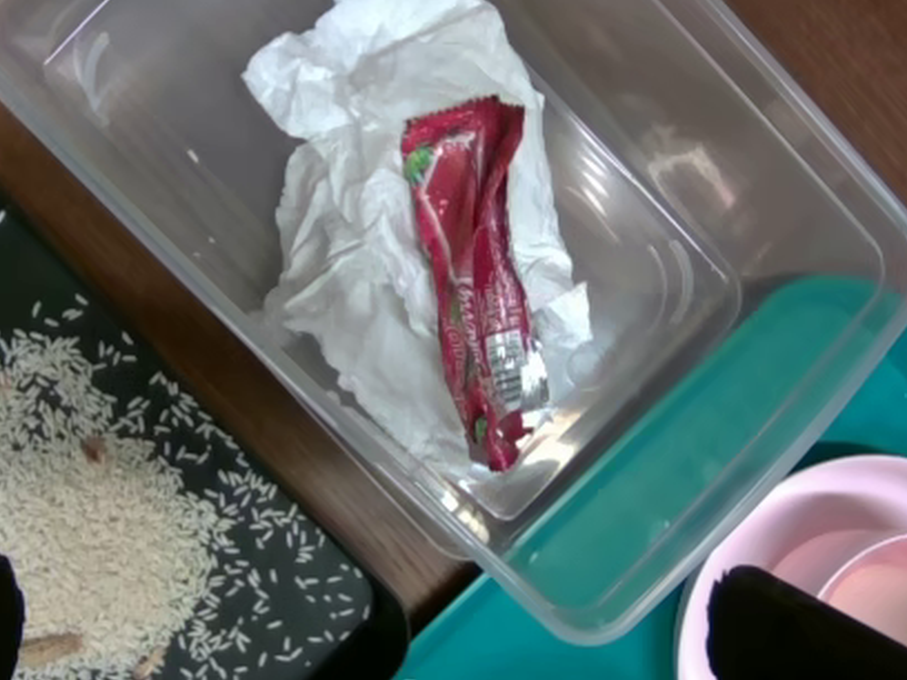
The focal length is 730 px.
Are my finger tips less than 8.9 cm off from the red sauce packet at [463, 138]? No.
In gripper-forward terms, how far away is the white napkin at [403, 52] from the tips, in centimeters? 24.2 cm.
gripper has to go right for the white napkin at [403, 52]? Yes.
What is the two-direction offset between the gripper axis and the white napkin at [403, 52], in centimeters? Right: 1.4 cm, up: 4.9 cm.
